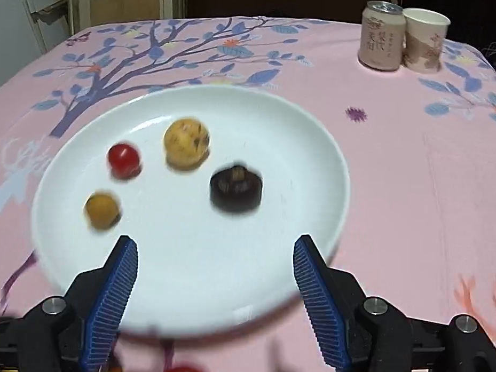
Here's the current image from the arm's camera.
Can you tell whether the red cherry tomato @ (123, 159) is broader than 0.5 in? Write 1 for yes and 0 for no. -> 1
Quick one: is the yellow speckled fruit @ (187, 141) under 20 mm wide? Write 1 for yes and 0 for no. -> 0
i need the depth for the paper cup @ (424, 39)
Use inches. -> about 14.4 in
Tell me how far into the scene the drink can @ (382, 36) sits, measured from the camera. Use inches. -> about 15.0 in
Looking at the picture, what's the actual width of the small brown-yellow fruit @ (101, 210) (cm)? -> about 3.0 cm
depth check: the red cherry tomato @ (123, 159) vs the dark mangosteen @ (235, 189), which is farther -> the red cherry tomato
